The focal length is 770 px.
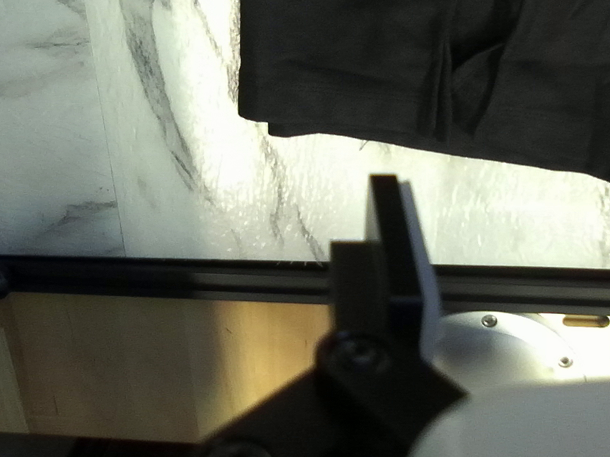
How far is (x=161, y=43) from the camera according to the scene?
436 millimetres

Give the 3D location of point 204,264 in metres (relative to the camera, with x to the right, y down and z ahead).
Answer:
(-0.064, 0.023, 0.497)

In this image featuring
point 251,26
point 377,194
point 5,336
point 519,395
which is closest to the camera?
point 519,395

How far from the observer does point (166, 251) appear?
0.498 metres

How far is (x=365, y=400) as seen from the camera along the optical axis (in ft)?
0.329

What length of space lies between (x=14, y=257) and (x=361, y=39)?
270 millimetres

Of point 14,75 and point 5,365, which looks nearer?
point 14,75

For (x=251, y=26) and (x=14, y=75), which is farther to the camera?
(x=14, y=75)

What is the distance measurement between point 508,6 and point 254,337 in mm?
267

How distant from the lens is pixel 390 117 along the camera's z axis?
428 mm

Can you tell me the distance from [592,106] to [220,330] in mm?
273

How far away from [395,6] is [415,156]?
0.293ft

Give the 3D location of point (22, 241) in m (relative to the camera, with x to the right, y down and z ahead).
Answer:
(-0.183, 0.008, 0.508)

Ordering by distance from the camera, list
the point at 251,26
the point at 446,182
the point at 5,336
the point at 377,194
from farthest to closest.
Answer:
the point at 5,336
the point at 446,182
the point at 251,26
the point at 377,194

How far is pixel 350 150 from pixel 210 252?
11.3cm

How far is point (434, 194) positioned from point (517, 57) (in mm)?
94

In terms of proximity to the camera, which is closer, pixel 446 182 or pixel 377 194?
pixel 377 194

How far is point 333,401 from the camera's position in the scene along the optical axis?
0.346ft

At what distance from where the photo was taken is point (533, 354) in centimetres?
47.0

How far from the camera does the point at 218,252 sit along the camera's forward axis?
494mm

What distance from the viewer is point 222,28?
42.8 cm

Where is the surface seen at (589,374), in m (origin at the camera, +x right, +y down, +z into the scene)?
(0.178, 0.091, 0.492)

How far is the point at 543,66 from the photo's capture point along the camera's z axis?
40.4 cm
